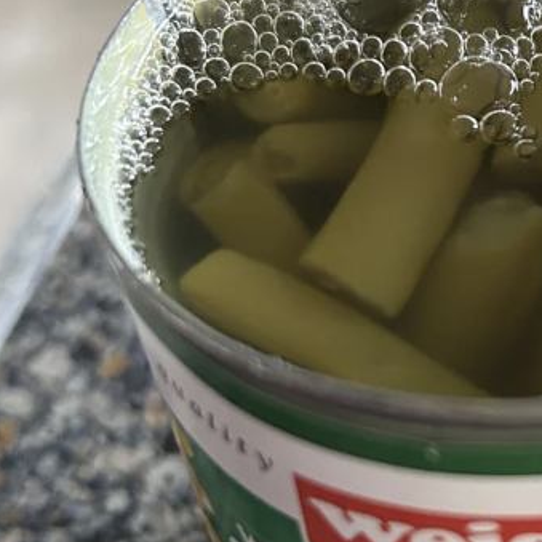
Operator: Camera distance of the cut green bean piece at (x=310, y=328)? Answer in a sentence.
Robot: I'd estimate 194 mm.
